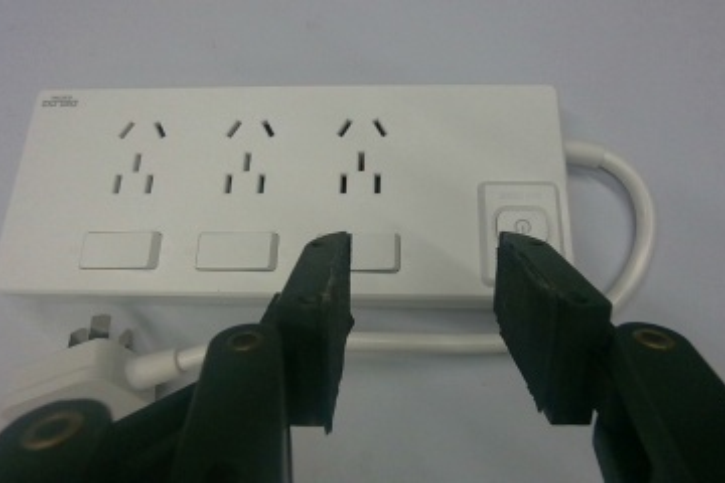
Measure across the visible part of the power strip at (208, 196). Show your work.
Actual size ≈ 21.4 cm
Edges: (13, 196), (566, 196)
Size in pixels = 566 - 13 = 553 px
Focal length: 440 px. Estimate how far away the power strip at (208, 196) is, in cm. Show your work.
Distance from the camera = focal length * actual size / size in pixels = 440 * 21.4 / 553 = 17.0 cm
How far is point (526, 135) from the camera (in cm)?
16.5
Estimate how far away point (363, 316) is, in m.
0.175
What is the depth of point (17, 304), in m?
0.185
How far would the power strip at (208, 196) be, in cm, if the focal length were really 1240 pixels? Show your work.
Distance from the camera = focal length * actual size / size in pixels = 1240 * 21.4 / 553 = 48.0 cm
